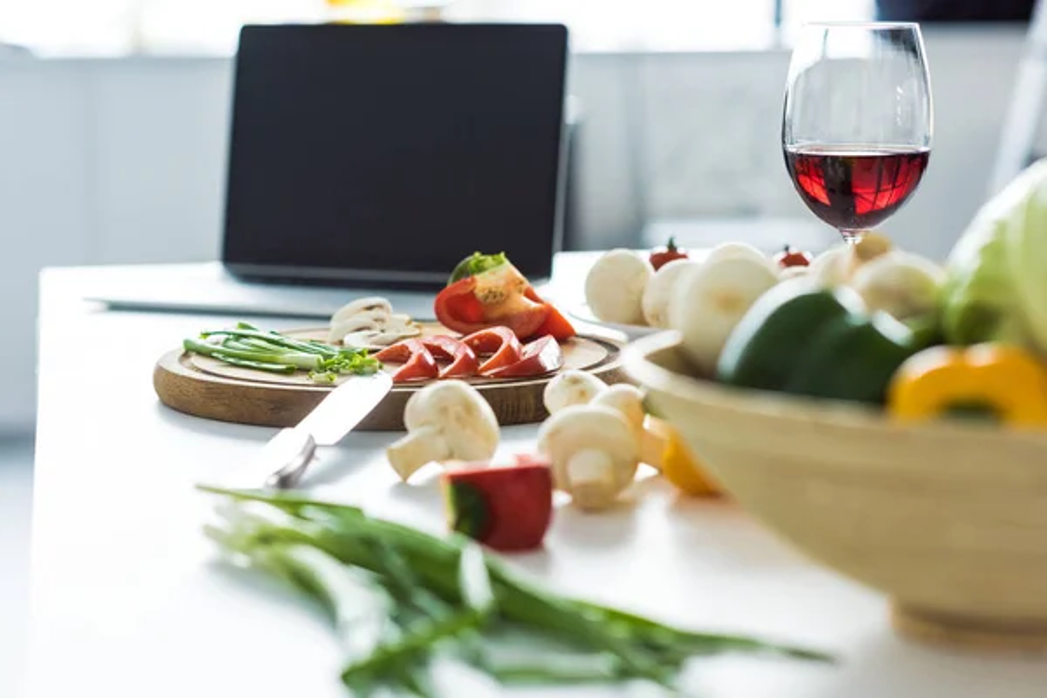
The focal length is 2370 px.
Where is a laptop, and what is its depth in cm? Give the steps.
Location: (381, 163)
Edge pixels: (102, 299), (562, 86)
Size in pixels = √((562 - 102)² + (299 - 86)²) = 507 px
Actual size ≈ 40.6 cm
Depth = focal length · actual size / size in pixels = 2370 · 40.6 / 507 = 189.8 cm
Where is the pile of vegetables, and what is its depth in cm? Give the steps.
Location: (281, 353)
Edge pixels: (184, 341), (381, 367)
Size in pixels = √((381 - 184)² + (367 - 341)²) = 199 px
Actual size ≈ 11.3 cm
Depth = focal length · actual size / size in pixels = 2370 · 11.3 / 199 = 134.6 cm
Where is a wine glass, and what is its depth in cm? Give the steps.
Location: (857, 121)
Edge pixels: (850, 243), (862, 23)
Size in pixels = √((862 - 850)² + (243 - 23)²) = 220 px
Actual size ≈ 13.2 cm
Depth = focal length · actual size / size in pixels = 2370 · 13.2 / 220 = 142.2 cm
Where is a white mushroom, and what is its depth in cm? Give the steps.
Location: (716, 304)
Edge pixels: (683, 349), (751, 259)
Size in pixels = √((751 - 683)² + (349 - 259)²) = 113 px
Actual size ≈ 5.0 cm
Depth = focal length · actual size / size in pixels = 2370 · 5.0 / 113 = 104.9 cm
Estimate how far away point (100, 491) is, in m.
1.149
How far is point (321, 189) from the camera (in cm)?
192.0
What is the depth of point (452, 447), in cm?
114.8
